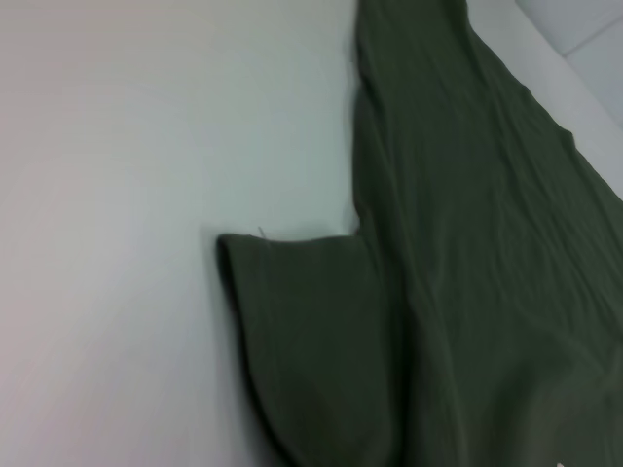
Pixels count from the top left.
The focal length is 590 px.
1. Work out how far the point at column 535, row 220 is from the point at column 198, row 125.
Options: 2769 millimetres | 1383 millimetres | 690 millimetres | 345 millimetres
345 millimetres
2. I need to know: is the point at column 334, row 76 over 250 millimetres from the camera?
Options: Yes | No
Yes
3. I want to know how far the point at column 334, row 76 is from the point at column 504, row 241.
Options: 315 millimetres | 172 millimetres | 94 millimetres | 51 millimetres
172 millimetres
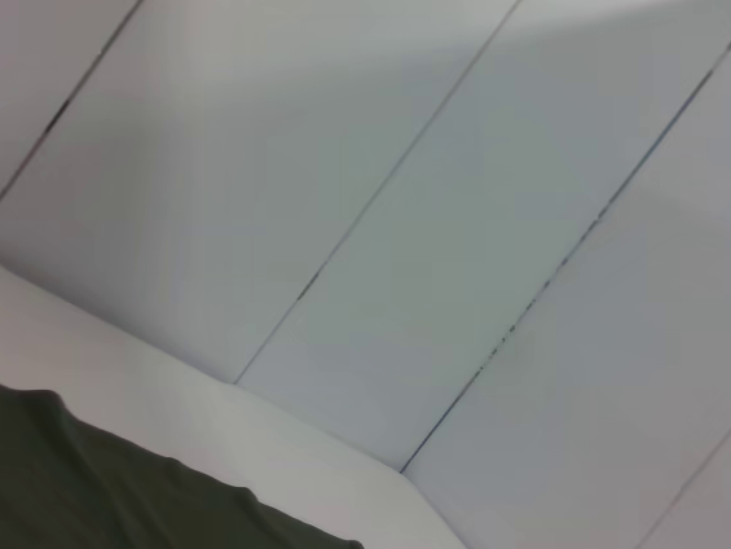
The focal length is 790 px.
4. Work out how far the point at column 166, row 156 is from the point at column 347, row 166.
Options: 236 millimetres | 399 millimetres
236 millimetres
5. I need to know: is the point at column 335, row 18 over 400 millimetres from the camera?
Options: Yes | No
Yes
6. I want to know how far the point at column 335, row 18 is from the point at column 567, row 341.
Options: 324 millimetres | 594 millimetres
594 millimetres
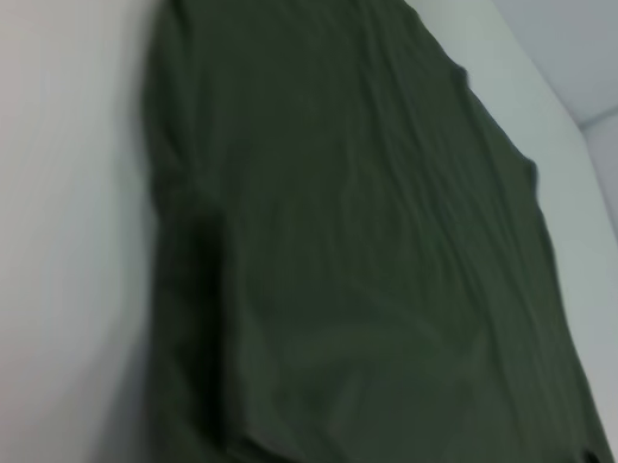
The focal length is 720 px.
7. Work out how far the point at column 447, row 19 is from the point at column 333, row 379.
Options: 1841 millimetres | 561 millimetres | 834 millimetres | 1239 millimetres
561 millimetres
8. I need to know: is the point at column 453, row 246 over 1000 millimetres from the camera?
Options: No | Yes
No
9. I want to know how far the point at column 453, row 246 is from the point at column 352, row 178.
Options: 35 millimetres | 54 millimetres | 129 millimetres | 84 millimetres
129 millimetres
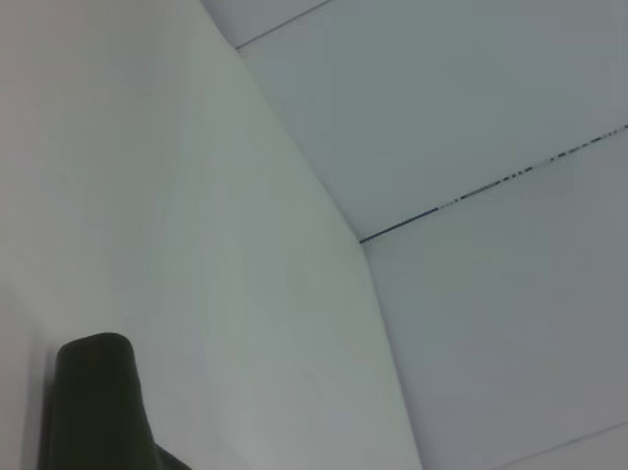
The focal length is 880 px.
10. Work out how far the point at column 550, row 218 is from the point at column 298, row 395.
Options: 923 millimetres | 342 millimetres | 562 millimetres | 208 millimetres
562 millimetres
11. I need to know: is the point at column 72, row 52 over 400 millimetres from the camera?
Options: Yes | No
Yes
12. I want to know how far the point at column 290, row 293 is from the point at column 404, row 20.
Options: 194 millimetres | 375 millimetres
375 millimetres
